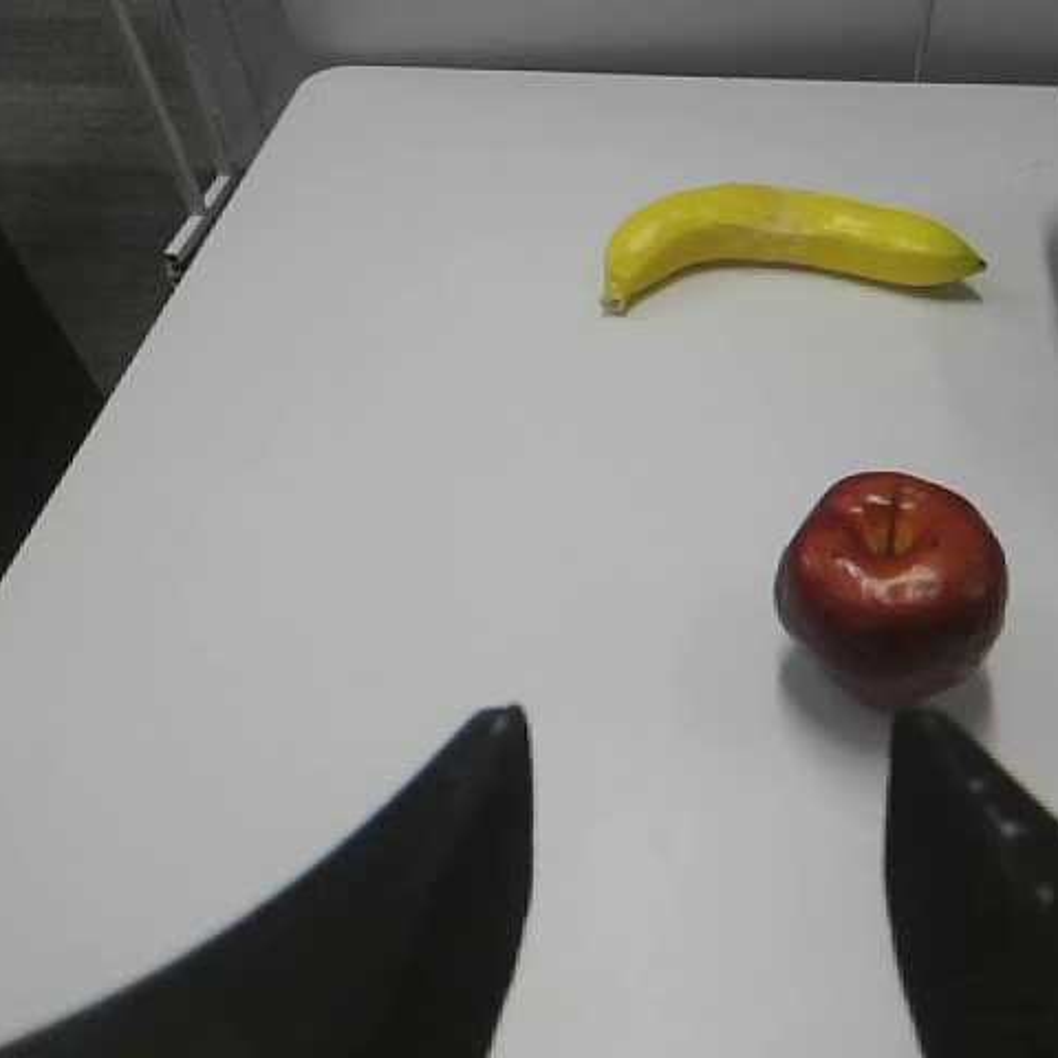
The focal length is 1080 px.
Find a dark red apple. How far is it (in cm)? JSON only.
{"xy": [891, 580], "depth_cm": 32.2}
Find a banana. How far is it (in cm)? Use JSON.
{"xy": [781, 239], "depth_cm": 50.6}
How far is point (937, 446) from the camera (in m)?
0.447
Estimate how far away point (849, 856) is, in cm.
33.9
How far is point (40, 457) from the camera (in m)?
1.112
